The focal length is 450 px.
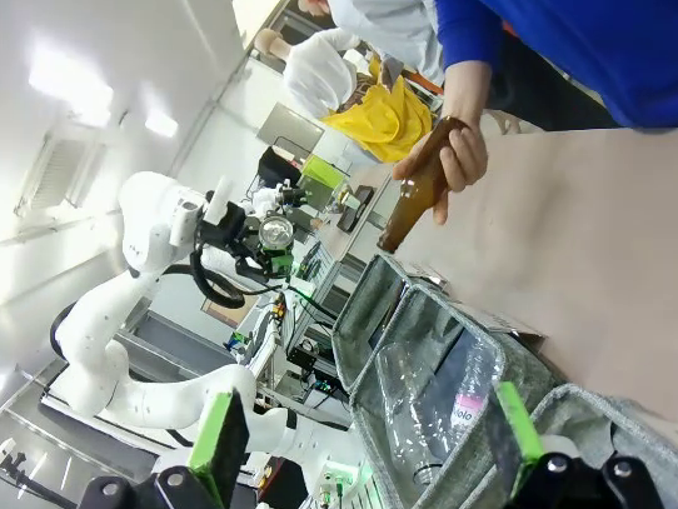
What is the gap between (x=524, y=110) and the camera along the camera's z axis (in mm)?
1189

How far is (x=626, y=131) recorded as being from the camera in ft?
1.672

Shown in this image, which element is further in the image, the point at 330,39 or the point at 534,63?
the point at 330,39

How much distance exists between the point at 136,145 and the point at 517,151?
13.088 ft

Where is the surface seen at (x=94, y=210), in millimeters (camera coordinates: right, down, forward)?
(-2227, -420, 3719)

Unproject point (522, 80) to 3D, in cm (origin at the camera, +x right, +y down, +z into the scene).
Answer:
(49.7, -48.3, 111.5)

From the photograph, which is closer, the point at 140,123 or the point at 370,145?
the point at 370,145

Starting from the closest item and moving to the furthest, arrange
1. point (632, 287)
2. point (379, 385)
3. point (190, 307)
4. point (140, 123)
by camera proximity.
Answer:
point (632, 287)
point (379, 385)
point (140, 123)
point (190, 307)

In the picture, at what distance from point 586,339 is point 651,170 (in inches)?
8.55

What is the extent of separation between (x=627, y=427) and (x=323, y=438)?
0.848 meters

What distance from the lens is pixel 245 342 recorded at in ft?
9.733

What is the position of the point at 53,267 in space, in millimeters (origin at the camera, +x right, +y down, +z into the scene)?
(-2433, 76, 3333)

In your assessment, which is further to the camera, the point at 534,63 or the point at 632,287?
the point at 534,63

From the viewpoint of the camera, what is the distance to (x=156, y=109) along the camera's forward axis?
13.111 feet

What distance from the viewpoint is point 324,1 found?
1.375 metres

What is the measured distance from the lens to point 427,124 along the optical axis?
8.119 feet

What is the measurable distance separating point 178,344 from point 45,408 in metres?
2.153

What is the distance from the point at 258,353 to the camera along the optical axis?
248.2 centimetres

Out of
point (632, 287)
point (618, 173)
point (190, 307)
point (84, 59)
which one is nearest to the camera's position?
point (632, 287)

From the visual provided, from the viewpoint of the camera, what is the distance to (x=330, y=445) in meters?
0.987

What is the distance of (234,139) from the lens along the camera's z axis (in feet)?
18.132

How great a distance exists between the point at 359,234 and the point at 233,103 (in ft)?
13.065

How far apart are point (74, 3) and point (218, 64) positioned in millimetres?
3069
